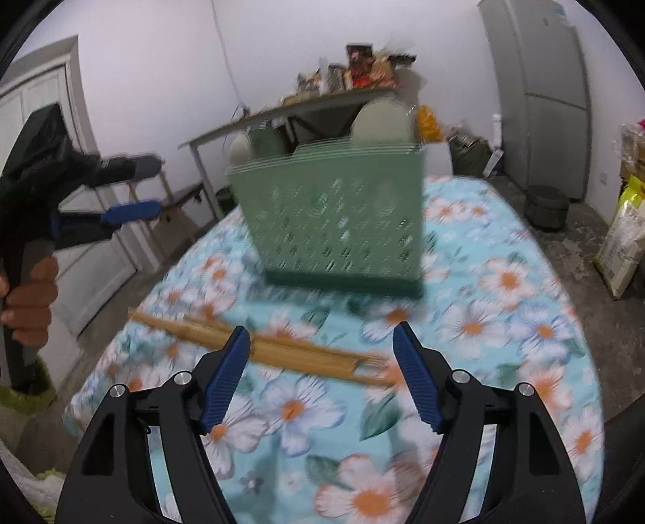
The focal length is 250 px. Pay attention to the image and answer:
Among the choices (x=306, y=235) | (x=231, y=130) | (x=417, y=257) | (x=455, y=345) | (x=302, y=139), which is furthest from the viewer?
(x=302, y=139)

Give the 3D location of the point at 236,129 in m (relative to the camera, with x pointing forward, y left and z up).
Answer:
(1.038, 0.407, 0.672)

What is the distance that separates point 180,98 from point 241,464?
2367mm

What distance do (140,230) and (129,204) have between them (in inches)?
65.52

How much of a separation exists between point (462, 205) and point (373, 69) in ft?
5.475

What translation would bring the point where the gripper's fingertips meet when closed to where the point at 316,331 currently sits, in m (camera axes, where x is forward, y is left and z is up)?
(0.085, 0.004, -0.021)

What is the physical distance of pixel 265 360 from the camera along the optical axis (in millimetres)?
197

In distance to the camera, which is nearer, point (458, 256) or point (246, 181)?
point (246, 181)

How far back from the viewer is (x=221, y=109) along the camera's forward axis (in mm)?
1945

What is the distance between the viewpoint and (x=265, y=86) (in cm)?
195.7

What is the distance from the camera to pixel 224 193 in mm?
1884

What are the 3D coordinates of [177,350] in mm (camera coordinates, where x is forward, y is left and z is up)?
(222, 151, -89)

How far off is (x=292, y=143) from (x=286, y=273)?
6.853ft

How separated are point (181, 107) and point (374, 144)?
218.8 cm

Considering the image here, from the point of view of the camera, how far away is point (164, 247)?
160.7 cm

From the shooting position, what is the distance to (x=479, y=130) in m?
1.553

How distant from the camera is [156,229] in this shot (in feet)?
4.978

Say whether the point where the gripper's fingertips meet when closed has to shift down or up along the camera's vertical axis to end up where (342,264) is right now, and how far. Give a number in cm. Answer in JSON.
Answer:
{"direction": "up", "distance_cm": 3.8}

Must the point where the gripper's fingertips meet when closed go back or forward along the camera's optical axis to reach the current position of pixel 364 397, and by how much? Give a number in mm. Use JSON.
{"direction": "forward", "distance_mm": 27}

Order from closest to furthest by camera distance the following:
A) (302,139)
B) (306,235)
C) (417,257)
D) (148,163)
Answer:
(148,163)
(417,257)
(306,235)
(302,139)

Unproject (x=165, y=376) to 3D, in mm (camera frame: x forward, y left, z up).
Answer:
(197, 155, -111)

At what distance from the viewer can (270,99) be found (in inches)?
80.36

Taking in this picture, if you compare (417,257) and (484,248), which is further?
(484,248)

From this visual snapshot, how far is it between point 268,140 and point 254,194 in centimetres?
7.2

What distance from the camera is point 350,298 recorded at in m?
0.240

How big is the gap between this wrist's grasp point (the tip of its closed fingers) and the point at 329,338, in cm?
8.0
